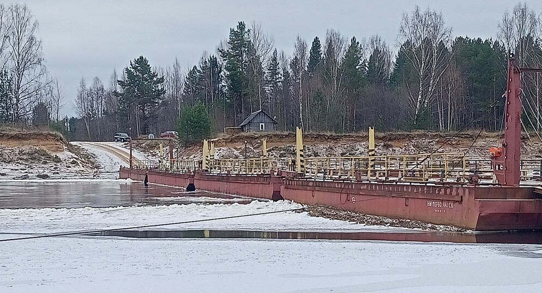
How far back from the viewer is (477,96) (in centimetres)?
7440

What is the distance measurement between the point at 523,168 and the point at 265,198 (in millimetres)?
13252

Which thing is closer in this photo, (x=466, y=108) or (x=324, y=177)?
(x=324, y=177)

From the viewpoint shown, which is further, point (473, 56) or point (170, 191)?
point (473, 56)

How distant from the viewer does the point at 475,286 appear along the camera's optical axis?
11554 mm

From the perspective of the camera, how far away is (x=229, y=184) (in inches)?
1693

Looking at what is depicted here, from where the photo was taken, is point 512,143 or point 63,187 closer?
point 512,143

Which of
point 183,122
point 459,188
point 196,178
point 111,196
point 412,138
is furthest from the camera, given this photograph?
point 183,122

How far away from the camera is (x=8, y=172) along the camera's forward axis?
72790mm

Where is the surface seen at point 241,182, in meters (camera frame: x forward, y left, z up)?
(40.89, 1.75, -2.14)

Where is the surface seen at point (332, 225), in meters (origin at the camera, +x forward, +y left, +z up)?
(23.51, -2.12, -2.72)

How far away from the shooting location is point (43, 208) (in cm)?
3147

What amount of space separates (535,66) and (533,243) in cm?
4909

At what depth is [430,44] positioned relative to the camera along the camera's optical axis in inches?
2721

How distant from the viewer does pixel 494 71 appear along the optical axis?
240 feet

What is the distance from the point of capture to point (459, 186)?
21.4 metres

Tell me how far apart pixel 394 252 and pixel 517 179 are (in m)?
7.15

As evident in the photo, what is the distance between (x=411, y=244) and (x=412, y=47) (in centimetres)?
5415

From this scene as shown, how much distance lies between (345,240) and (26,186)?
42328 mm

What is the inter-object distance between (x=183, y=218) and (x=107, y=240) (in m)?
7.41

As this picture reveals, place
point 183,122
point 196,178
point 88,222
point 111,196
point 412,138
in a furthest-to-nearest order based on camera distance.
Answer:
1. point 183,122
2. point 412,138
3. point 196,178
4. point 111,196
5. point 88,222

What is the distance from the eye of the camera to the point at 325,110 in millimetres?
76572

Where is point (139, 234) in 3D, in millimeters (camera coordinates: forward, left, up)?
(21524, 4154, -2796)
